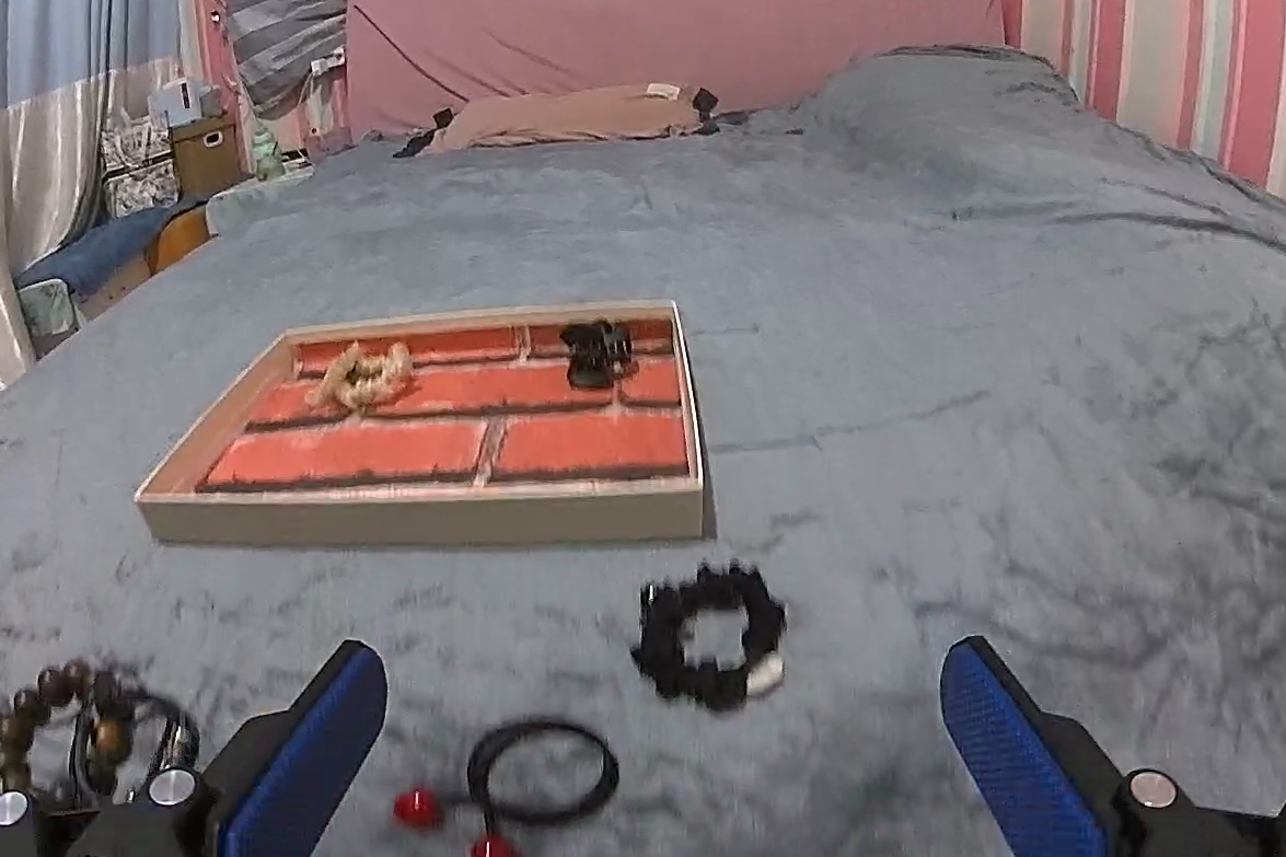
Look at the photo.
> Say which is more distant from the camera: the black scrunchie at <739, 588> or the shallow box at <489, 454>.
shallow box
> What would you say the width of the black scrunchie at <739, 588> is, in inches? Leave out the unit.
2.3
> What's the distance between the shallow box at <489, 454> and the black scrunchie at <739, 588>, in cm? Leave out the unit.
18.8
